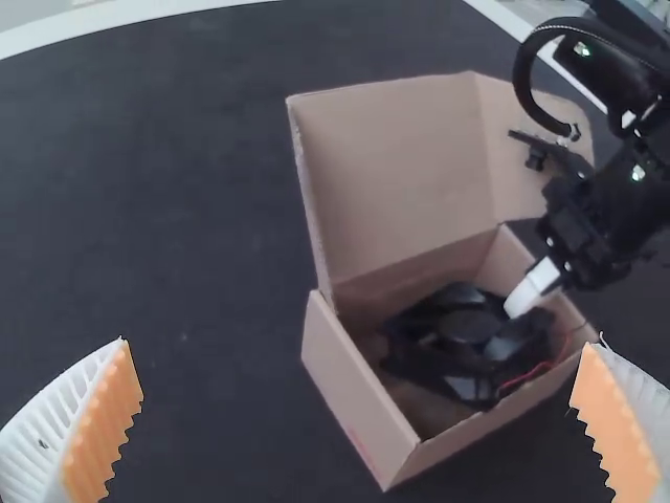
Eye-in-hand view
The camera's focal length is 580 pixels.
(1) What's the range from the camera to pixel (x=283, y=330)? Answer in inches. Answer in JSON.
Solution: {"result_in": 18.2}
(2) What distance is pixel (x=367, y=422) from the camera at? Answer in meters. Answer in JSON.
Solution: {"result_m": 0.365}
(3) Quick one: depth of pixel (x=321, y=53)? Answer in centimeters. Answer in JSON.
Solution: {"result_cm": 78.8}
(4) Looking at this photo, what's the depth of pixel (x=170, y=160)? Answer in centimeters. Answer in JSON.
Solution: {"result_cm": 57.8}
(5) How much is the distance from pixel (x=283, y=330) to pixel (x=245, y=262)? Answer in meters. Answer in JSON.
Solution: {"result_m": 0.079}
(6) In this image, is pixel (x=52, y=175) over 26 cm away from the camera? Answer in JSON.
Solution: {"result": true}
